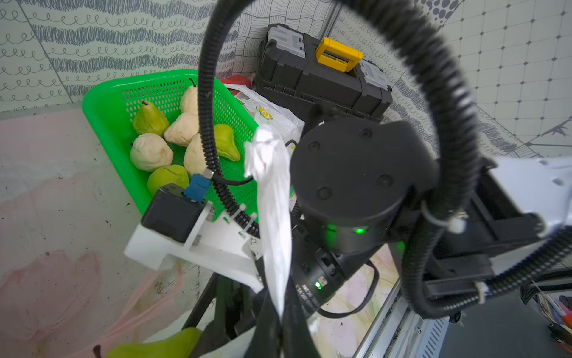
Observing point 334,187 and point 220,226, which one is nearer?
point 334,187

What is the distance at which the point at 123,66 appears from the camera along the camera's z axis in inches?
18.33

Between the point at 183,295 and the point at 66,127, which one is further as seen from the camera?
the point at 66,127

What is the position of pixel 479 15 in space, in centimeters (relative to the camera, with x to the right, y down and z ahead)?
(49.0, -36.7, 49.8)

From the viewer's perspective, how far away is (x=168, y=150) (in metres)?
0.396

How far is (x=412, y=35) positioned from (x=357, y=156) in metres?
0.057

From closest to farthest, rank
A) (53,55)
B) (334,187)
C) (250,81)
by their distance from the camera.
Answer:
(334,187), (53,55), (250,81)

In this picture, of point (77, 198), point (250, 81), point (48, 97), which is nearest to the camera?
point (77, 198)

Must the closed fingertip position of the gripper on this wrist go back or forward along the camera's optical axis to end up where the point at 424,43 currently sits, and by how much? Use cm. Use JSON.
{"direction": "back", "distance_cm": 4.7}

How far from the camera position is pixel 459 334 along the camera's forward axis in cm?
45.9

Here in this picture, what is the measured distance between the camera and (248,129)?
45.4 centimetres

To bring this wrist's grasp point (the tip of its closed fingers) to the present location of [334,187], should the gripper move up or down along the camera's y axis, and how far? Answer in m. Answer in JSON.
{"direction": "up", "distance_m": 0.045}

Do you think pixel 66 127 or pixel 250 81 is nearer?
pixel 66 127

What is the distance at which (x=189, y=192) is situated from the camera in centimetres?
13.4

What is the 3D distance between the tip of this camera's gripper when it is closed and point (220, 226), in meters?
0.070

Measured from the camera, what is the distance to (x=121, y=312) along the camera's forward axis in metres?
0.296

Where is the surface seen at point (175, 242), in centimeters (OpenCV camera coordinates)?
(-6.7, 4.0, 12.6)

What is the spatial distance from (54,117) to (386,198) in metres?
0.614

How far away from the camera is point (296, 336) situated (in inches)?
2.46

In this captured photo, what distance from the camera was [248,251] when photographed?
15.3 centimetres

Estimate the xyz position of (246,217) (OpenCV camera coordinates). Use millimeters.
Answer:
(-27, 31, 152)

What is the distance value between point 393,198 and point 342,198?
2.1 cm

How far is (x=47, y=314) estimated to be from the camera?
271mm

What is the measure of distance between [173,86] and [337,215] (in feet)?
1.650

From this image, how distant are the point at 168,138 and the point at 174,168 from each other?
95 millimetres

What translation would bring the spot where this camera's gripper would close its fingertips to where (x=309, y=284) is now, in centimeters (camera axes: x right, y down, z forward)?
(1.9, 2.2, 4.6)

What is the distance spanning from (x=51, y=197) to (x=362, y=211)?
49.6 cm
